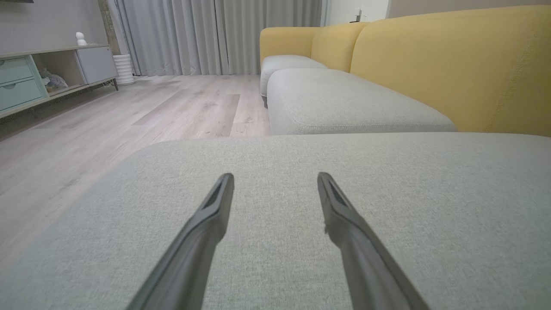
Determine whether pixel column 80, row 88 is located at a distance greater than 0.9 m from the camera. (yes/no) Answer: Yes.
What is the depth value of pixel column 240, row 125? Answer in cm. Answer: 148.2 cm.
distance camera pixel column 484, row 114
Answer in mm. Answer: 616 mm or so.
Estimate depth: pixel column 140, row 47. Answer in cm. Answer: About 312.8 cm.
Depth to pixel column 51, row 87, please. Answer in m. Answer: About 1.727 m from the camera.
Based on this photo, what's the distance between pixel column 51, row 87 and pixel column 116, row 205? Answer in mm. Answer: I'd say 2385 mm.
